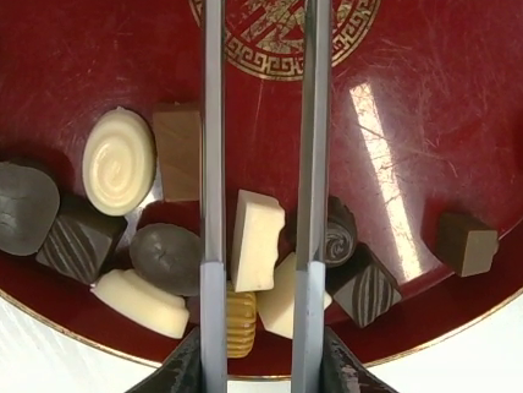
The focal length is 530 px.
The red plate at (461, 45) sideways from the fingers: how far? 2.9 inches to the right.
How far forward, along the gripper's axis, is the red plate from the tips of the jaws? The red plate: 4.3 inches.
